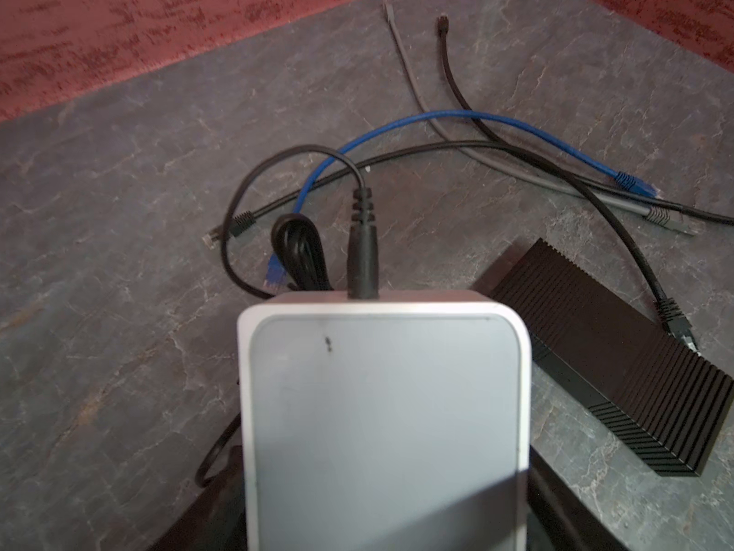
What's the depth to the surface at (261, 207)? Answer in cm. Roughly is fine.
Estimated at 28 centimeters.
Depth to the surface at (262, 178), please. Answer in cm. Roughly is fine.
Approximately 31 centimeters.
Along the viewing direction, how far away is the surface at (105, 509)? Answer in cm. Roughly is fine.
19 centimeters from the camera.
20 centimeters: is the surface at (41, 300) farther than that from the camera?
Yep.
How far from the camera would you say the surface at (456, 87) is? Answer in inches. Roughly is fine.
13 inches from the camera.
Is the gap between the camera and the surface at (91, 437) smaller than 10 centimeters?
Nope.
